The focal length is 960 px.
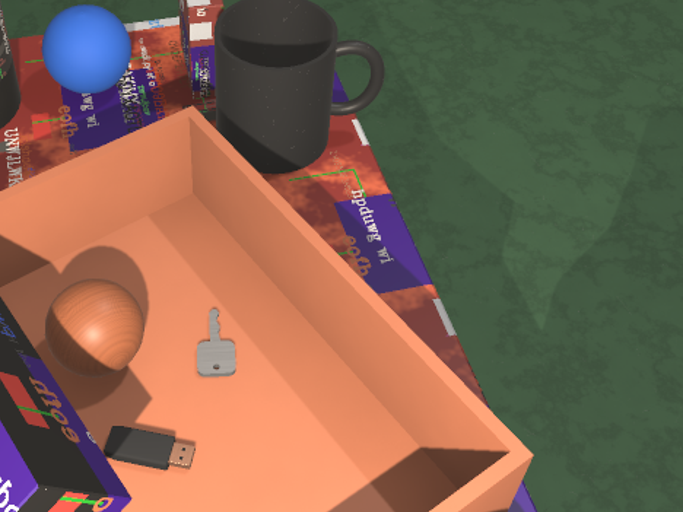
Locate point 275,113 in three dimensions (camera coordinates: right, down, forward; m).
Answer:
(-0.044, -0.095, 0.633)

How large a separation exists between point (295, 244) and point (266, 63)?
0.20 m

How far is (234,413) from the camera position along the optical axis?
552mm

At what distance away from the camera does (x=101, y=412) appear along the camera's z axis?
545 millimetres

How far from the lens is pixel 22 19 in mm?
2025

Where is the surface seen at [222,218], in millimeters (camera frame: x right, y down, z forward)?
(-79, -25, 633)

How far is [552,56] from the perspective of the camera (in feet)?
6.79

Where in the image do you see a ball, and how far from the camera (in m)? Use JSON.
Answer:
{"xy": [86, 48], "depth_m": 0.669}

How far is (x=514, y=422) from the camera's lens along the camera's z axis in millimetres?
1495

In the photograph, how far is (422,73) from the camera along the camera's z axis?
6.573 feet

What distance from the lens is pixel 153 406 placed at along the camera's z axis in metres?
0.55

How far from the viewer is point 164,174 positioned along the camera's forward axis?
0.62 m

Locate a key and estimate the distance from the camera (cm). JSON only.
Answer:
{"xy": [215, 352], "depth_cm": 57.2}
